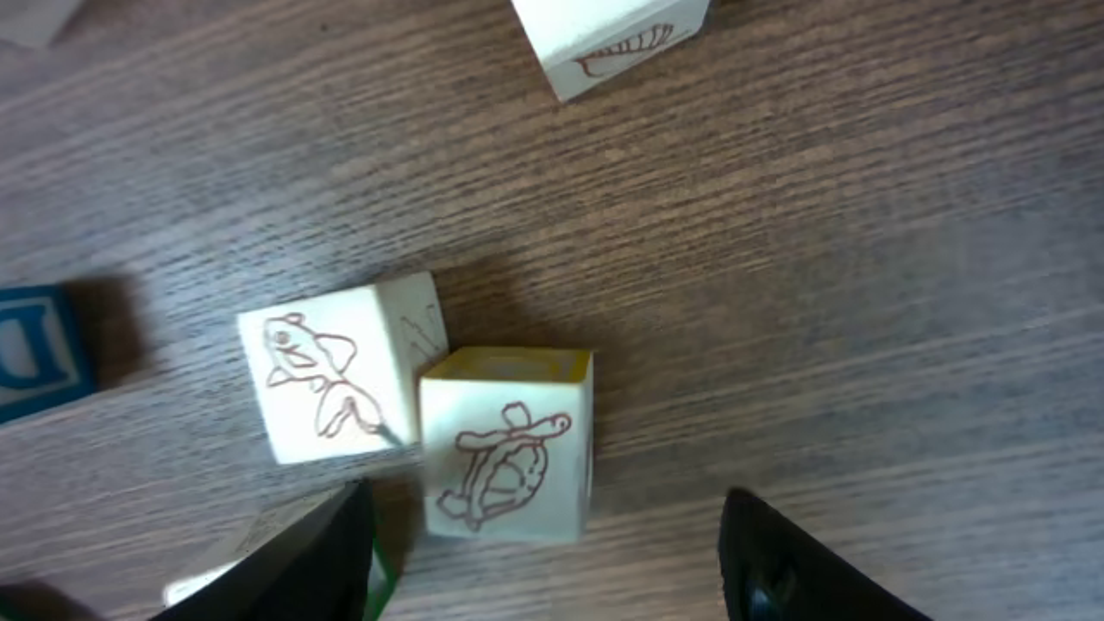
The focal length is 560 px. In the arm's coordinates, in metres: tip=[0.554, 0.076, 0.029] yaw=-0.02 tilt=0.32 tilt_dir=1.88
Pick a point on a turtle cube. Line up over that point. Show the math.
Turtle cube: at (508, 395)
Where the gripper would land: (548, 500)
Error right in the picture ~ -0.007 m
Error up in the picture ~ 0.019 m
Picture right, in the arm's axes = (cos(yaw), sin(yaw)) = (cos(-0.02), sin(-0.02)) = (1.000, -0.020)
Picture up, in the arm's axes = (-sin(yaw), cos(yaw)) = (0.020, 1.000)
Move = error right * picture right + error up * picture up = -0.007 * (1.000, -0.020) + 0.019 * (0.020, 1.000) = (-0.007, 0.019) m
Target = tip + move = (0.554, 0.076) + (-0.007, 0.019) = (0.547, 0.095) m
Length of the move = sqrt((-0.007)**2 + 0.019**2) = 0.02025 m
Lined up before moving (within 0.02 m)? 0.02025 >= 0.02, so no
